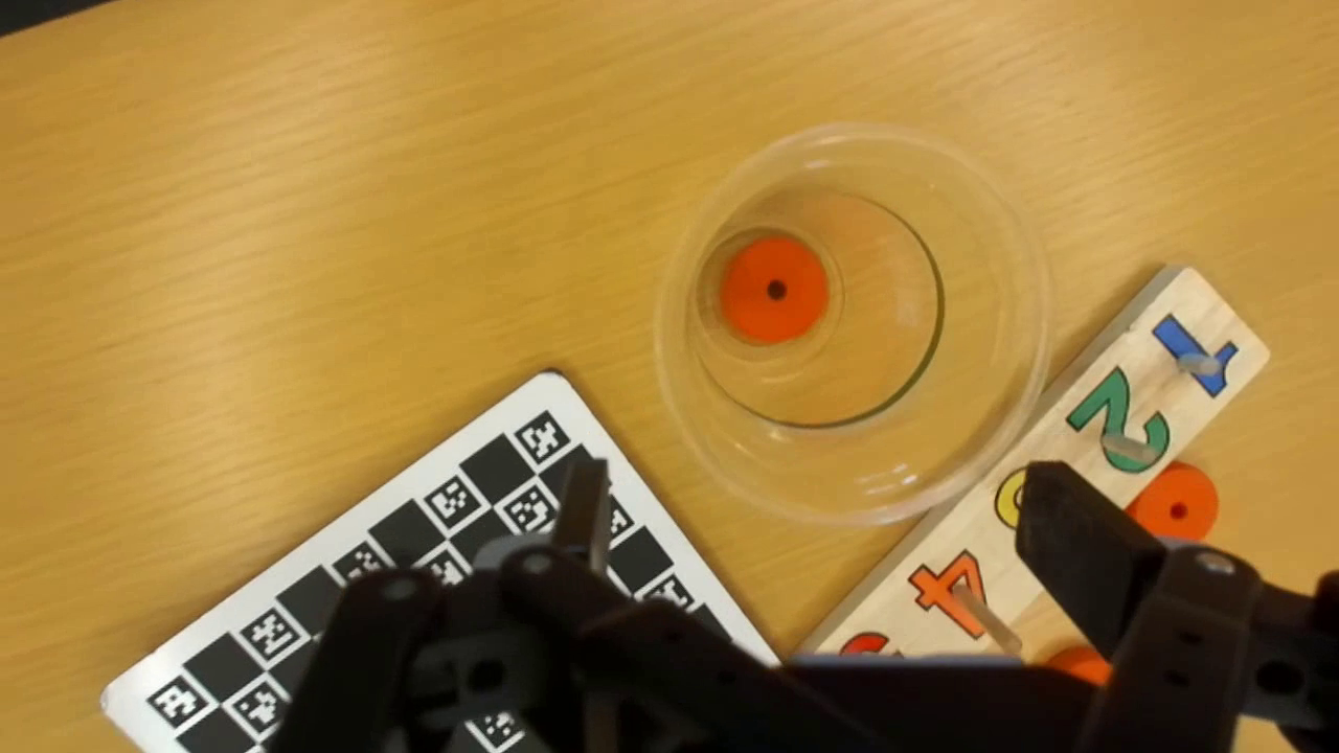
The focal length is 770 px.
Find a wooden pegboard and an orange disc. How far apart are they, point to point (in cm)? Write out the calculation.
Wooden pegboard: pixel (1050, 445), depth ≈ 29.1 cm
Orange disc: pixel (775, 316), depth ≈ 28.0 cm
Offset across the image ≈ 11.6 cm
Depth offset = 29.1 − 28.0 = 1.1 cm
Total distance = √(offset across the image² + depth offset²) = √(11.6² + 1.1²) = 11.7 cm
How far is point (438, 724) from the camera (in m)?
0.107
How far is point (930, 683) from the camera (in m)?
0.093
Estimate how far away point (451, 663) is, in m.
0.109
